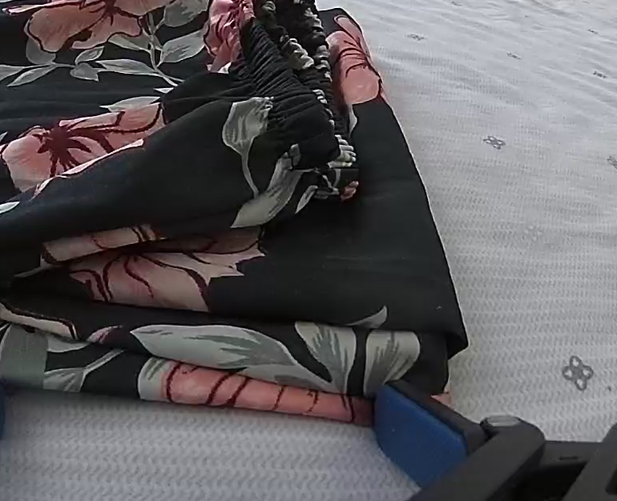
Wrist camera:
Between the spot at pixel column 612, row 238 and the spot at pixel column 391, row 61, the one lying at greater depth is the spot at pixel column 391, row 61.
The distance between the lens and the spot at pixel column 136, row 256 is 0.18 m.
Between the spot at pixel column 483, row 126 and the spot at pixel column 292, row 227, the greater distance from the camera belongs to the spot at pixel column 483, row 126.
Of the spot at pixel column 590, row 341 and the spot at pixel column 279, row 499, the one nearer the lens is the spot at pixel column 279, row 499.
